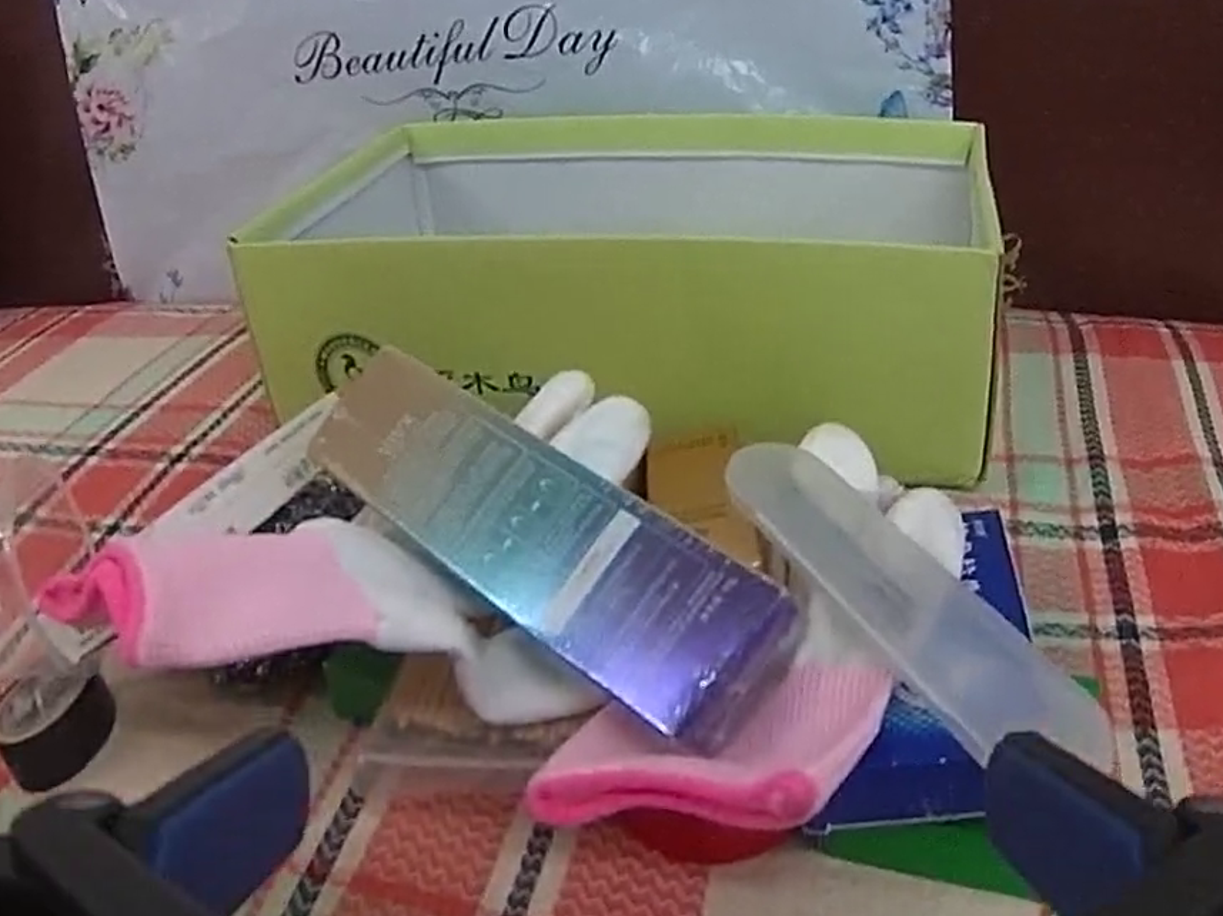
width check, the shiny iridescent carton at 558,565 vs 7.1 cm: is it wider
nope
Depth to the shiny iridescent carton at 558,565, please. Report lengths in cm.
Around 24 cm.
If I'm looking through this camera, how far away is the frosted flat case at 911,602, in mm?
Somewhere near 229 mm.
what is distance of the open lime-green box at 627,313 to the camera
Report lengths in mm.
Depth: 343 mm.
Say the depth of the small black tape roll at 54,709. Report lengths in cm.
Its depth is about 26 cm.
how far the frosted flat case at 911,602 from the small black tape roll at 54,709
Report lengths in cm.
23 cm
